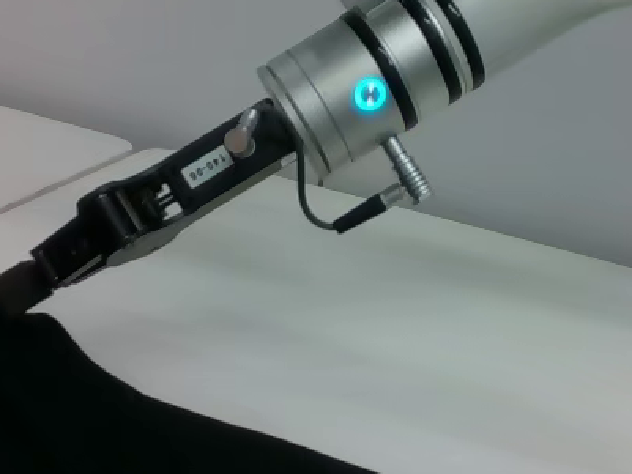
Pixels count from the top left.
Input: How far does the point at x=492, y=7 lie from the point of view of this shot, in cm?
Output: About 40.4 cm.
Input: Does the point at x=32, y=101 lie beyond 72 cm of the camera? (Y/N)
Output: Y.
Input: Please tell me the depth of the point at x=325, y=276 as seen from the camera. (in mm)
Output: About 673 mm.
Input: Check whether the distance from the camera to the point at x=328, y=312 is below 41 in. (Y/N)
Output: Y.
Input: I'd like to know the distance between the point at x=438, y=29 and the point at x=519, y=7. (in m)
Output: About 0.036 m.
